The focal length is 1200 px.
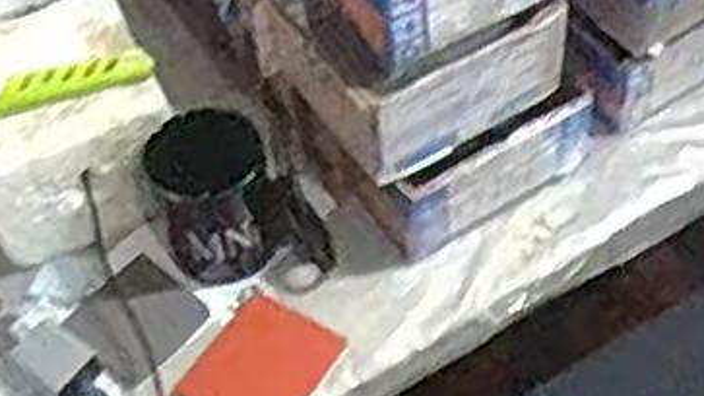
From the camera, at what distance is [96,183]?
842 mm

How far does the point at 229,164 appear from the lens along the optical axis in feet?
2.808

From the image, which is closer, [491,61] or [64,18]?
[491,61]

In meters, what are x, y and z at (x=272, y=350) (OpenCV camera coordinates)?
(-0.054, 0.103, 0.816)

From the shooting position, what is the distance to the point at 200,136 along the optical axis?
2.768 feet

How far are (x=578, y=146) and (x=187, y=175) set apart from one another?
28.4 cm

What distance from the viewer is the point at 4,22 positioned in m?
0.879

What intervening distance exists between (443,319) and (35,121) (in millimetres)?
308

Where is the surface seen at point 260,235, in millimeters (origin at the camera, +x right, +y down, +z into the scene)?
(-65, 27, 866)

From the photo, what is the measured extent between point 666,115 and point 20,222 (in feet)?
1.576

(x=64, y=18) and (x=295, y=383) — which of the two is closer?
(x=295, y=383)

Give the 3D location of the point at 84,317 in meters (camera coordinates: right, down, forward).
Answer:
(-0.187, 0.083, 0.843)

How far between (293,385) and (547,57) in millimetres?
275

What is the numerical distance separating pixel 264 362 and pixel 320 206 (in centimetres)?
12.8

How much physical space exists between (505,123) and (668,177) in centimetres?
14.8

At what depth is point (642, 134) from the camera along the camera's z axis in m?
0.901

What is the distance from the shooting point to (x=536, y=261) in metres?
0.845

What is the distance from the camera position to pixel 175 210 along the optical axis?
2.829 feet

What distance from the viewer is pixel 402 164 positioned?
31.18 inches

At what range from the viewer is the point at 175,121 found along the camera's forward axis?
0.832m
